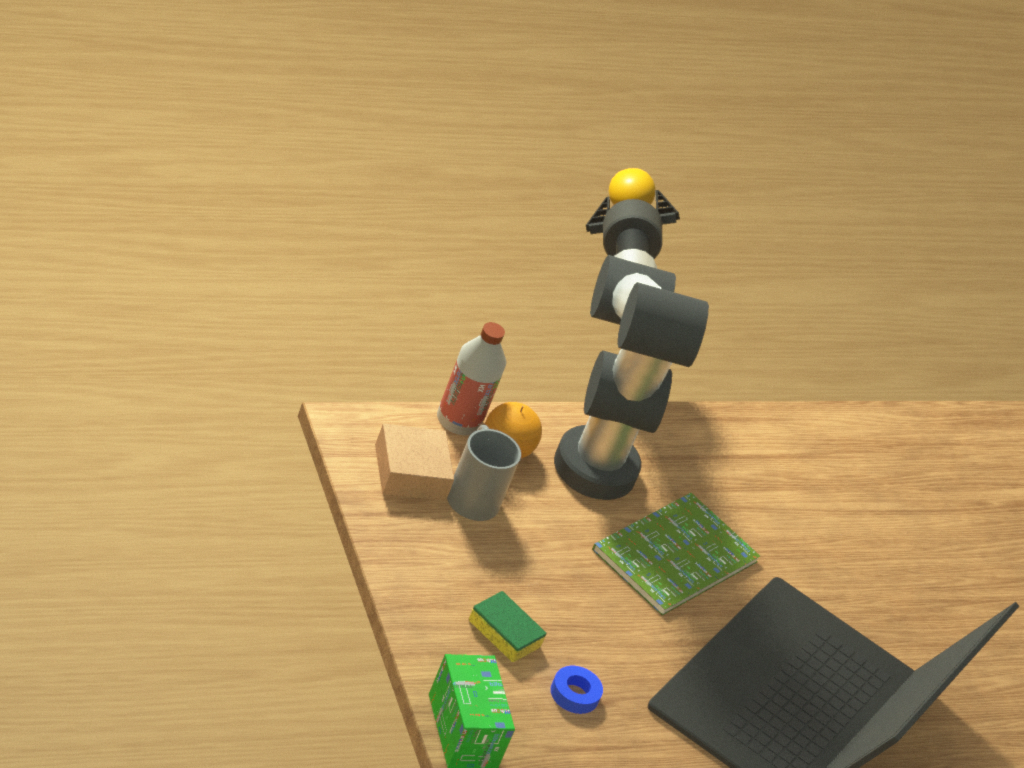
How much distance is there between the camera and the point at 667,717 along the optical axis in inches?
178.71

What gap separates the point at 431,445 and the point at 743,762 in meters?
0.602

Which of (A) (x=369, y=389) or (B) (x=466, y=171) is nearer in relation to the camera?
(A) (x=369, y=389)

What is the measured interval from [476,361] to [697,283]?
1503 millimetres

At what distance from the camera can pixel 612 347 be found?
6.009 meters

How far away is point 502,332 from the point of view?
186.84 inches

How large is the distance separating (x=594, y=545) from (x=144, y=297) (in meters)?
1.293

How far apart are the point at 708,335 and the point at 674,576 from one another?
1.423m

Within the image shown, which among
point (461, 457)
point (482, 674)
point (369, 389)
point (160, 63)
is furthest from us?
point (160, 63)

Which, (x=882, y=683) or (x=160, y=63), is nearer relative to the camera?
(x=882, y=683)

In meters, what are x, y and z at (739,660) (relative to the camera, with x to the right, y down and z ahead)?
(0.295, 0.359, 4.650)

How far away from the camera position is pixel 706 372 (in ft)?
19.794

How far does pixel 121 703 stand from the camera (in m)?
5.118

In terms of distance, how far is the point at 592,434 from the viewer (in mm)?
4781

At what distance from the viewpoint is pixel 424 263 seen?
6027 millimetres

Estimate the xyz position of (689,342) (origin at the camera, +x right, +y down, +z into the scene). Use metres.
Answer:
(0.228, -0.053, 4.593)

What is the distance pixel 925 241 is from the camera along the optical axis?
648.2 cm
